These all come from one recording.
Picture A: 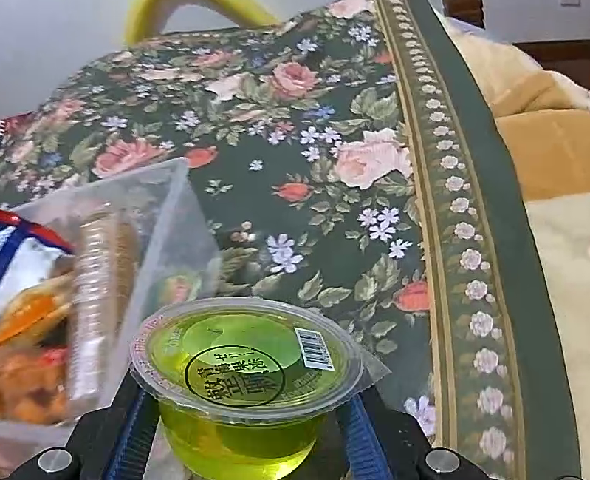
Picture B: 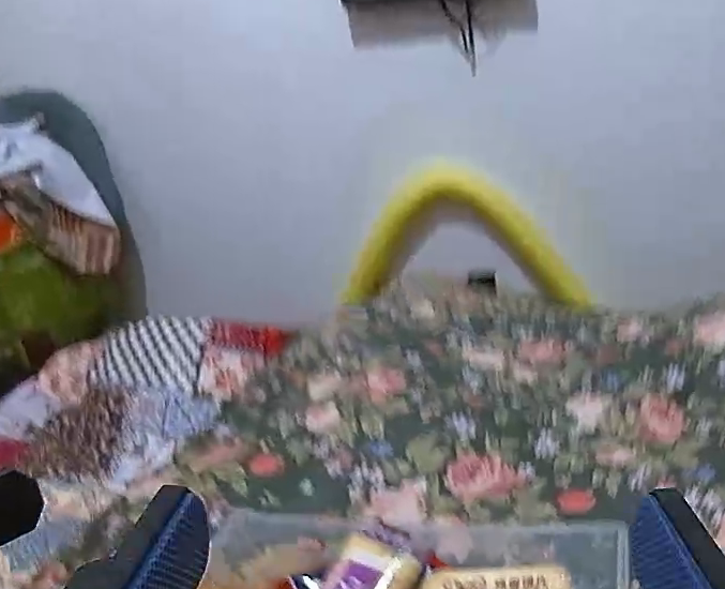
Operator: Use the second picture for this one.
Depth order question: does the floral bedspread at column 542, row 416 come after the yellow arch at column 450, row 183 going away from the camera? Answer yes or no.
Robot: No.
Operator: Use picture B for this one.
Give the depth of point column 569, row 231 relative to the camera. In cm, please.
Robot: 148.3 cm.
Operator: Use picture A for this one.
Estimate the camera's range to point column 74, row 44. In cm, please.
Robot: 129.7 cm.
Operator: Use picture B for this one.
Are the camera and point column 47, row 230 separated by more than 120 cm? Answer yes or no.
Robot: Yes.
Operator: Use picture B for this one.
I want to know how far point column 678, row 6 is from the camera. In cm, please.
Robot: 119.9 cm.
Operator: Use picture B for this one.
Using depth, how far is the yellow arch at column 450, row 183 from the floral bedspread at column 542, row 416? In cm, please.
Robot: 100.1 cm.
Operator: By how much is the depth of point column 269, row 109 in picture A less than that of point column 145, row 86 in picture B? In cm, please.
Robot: 123.4 cm.
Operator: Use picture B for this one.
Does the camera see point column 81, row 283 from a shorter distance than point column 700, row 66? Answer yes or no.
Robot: No.
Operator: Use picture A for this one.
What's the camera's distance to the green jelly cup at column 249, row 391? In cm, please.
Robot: 9.3 cm.
